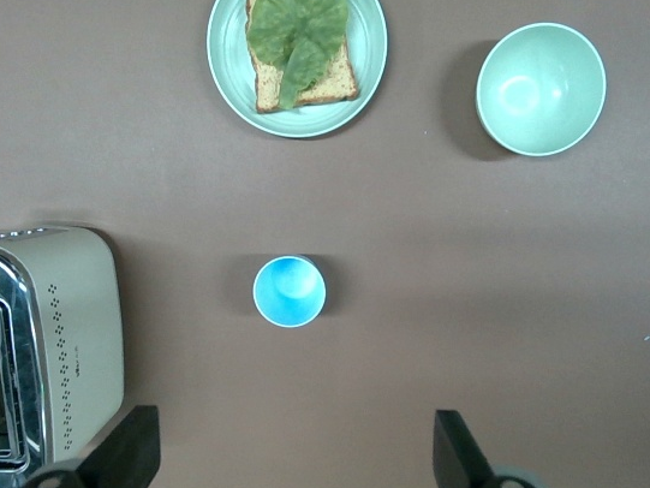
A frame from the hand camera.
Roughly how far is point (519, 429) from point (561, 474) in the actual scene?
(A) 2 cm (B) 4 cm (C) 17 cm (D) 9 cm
(D)
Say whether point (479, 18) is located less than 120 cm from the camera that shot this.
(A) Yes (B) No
(A)
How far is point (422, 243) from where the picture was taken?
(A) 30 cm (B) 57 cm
(B)
